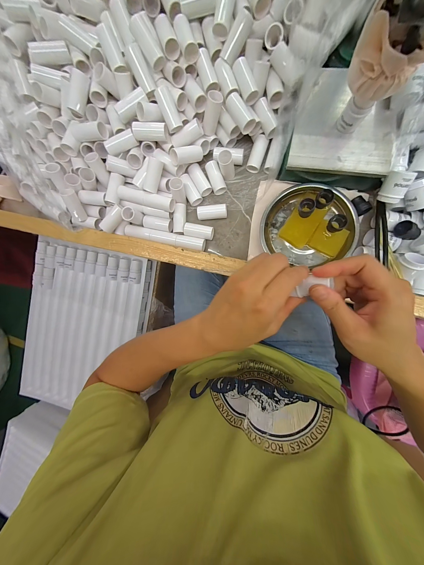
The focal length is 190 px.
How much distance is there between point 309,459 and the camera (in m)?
0.192

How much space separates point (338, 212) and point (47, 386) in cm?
79.2

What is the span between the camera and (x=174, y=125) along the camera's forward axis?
0.876 ft

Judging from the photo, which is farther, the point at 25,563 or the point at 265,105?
the point at 265,105

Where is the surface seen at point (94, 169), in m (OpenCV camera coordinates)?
(-0.177, -0.171, 0.291)

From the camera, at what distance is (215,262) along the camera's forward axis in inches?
11.80

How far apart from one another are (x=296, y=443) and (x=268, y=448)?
3.1 centimetres

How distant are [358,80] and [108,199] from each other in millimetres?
329

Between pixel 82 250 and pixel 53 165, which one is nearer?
pixel 53 165

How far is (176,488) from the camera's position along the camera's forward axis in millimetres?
167

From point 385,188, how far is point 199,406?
0.358 metres

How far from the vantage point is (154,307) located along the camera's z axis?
1.793 feet

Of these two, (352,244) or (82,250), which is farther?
(82,250)

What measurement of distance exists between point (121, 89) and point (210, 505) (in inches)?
18.85

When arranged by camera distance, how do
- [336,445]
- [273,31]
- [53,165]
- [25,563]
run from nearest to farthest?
[25,563]
[336,445]
[273,31]
[53,165]

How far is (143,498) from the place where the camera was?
0.524 ft

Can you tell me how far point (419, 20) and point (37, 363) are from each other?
0.855m

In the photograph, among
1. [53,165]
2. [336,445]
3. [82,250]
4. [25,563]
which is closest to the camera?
[25,563]

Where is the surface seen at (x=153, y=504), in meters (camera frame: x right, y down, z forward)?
(-0.048, 0.181, 0.157)

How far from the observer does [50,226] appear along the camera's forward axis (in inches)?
13.22

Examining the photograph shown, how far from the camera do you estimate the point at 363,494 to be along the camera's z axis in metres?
0.166

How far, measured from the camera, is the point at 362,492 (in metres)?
0.167

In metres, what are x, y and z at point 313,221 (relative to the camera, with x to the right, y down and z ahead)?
(0.148, -0.089, 0.281)
